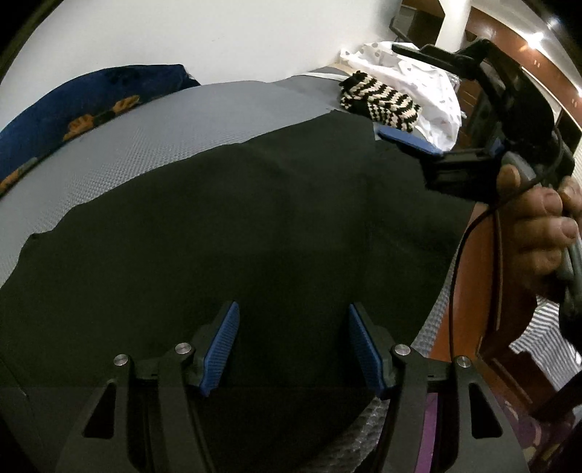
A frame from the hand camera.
The camera is separated from the spot at (x=389, y=283) by 14.6 cm.
From the spot at (x=127, y=165) to the spot at (x=103, y=187) it is 4.1 cm.
From the look of it, the spot at (x=324, y=238) is 15.9 cm from the camera.
Checking the spot at (x=127, y=165) against the spot at (x=290, y=269), the farther from the camera turns out to be the spot at (x=127, y=165).
Comparing the spot at (x=103, y=187) and the spot at (x=250, y=125), the smaller distance from the camera belongs to the spot at (x=103, y=187).
